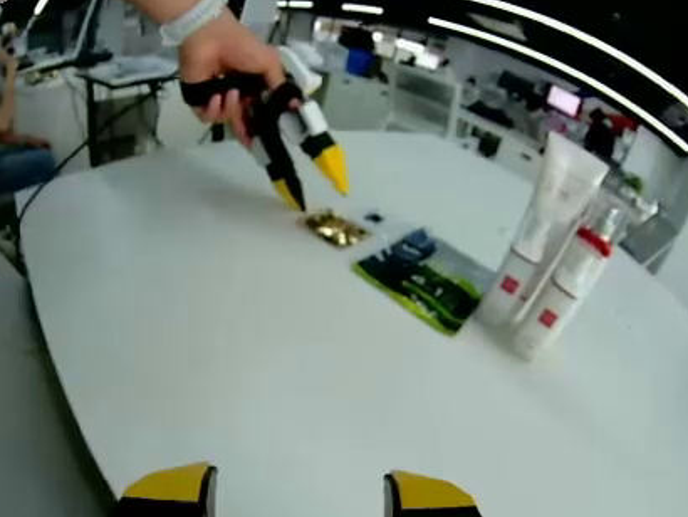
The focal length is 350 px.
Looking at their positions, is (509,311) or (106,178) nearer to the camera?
(509,311)

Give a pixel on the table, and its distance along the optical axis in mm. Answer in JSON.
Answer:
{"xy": [286, 376], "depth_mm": 216}

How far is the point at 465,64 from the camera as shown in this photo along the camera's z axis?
441.7 centimetres

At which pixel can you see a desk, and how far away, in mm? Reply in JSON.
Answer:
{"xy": [121, 69], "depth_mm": 507}

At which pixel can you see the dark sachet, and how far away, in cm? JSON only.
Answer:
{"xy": [420, 276], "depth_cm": 34.7}

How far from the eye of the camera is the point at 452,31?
4.22m

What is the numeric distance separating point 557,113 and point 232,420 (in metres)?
5.30

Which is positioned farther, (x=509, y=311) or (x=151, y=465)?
(x=509, y=311)

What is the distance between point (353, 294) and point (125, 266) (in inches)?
7.87

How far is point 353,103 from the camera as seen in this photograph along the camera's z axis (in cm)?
263.9

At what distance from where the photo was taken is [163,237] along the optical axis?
30.7cm

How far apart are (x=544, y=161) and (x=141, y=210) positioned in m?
0.40

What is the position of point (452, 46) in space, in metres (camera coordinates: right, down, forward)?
(1.661, -3.109, 4.347)

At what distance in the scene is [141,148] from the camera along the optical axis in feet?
5.61

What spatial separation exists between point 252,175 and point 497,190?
56.2 cm

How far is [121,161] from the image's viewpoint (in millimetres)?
444

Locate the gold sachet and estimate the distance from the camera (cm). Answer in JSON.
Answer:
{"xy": [333, 229], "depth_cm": 38.7}

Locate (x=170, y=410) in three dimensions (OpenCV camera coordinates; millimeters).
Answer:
(-98, 86, 172)

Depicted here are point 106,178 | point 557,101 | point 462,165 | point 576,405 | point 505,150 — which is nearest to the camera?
point 576,405

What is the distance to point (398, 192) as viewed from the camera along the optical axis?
1.783 ft

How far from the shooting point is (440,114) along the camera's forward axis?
73.13 inches
